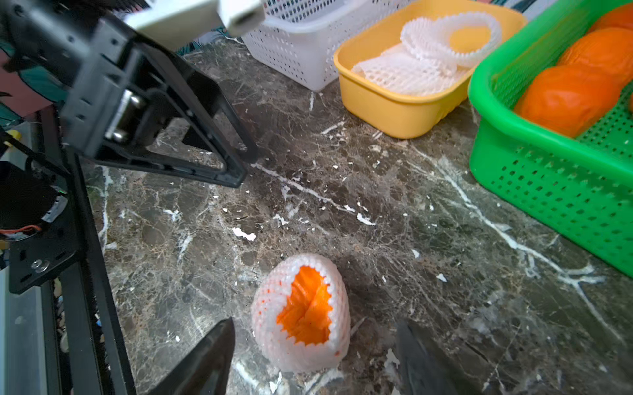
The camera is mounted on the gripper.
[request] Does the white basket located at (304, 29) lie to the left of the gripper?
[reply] yes
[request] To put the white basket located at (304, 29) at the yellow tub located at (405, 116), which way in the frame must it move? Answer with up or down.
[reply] down
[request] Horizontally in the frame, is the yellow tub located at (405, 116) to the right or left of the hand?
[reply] right
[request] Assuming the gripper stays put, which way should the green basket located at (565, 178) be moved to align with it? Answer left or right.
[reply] left
